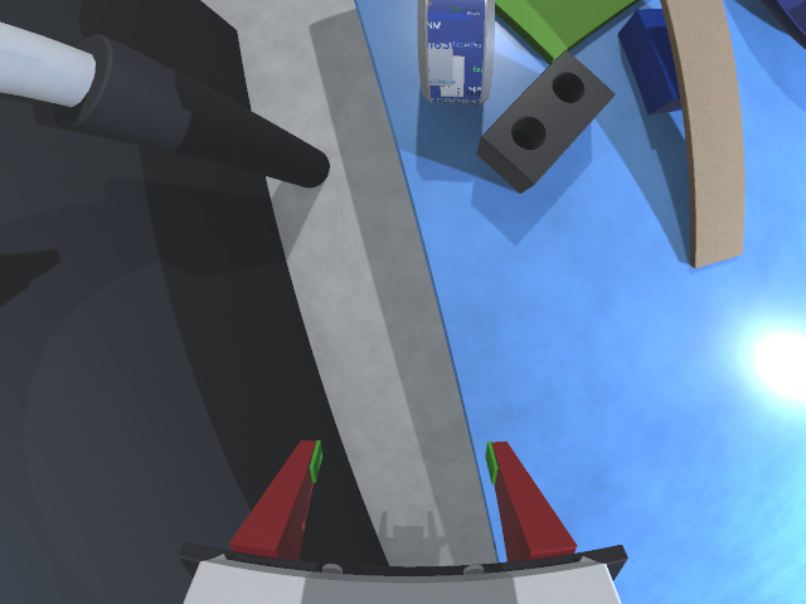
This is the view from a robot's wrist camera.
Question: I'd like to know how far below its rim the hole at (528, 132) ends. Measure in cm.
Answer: 3 cm

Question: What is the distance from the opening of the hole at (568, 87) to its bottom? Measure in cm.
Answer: 3 cm

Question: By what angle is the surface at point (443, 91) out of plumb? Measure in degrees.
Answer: 12°

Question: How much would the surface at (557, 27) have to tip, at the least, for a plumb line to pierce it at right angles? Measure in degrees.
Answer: 0°

